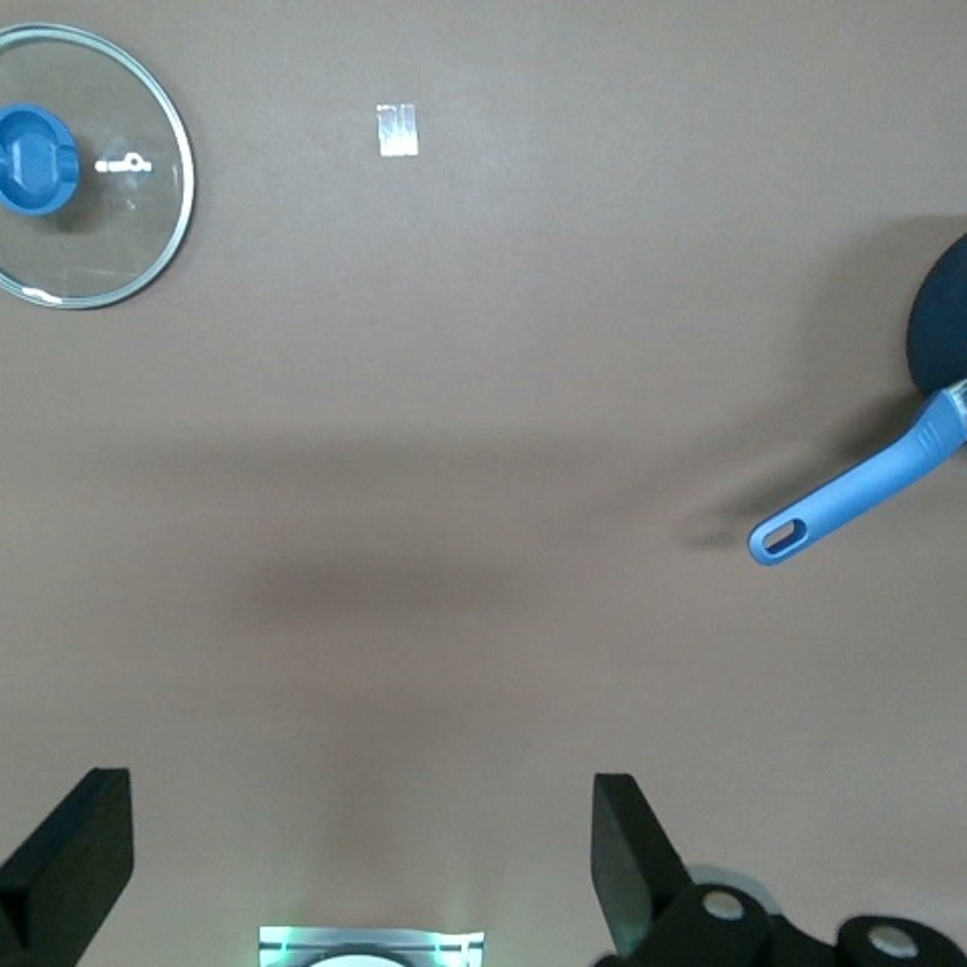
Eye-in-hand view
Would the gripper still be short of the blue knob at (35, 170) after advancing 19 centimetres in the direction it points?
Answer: yes
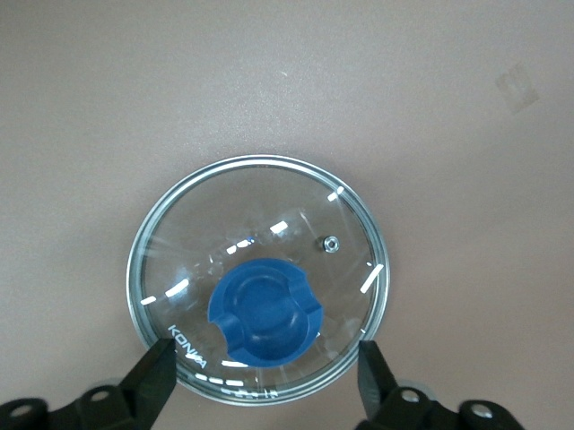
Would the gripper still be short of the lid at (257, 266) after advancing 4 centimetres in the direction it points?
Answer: no
